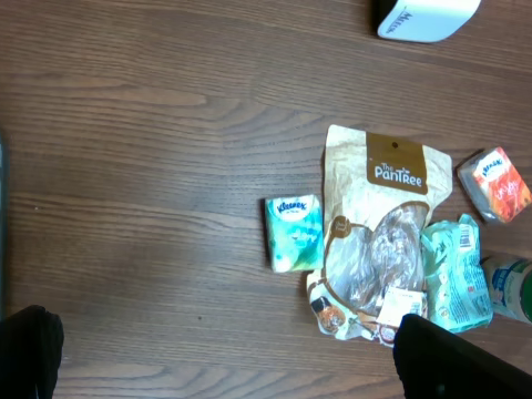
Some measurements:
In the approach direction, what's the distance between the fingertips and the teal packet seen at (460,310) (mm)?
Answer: 224 millimetres.
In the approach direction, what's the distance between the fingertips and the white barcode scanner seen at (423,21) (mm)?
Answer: 356 millimetres.
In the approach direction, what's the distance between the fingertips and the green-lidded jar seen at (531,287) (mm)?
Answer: 210 millimetres.
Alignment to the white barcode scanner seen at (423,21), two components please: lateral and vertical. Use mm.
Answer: Right by 212 millimetres, up by 76 millimetres.
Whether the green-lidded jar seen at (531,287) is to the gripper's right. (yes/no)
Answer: Yes.
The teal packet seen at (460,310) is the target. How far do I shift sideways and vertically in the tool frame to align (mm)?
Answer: Right by 255 millimetres, down by 205 millimetres.
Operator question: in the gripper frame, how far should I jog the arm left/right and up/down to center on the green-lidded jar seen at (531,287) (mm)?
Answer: Right by 305 millimetres, down by 161 millimetres.
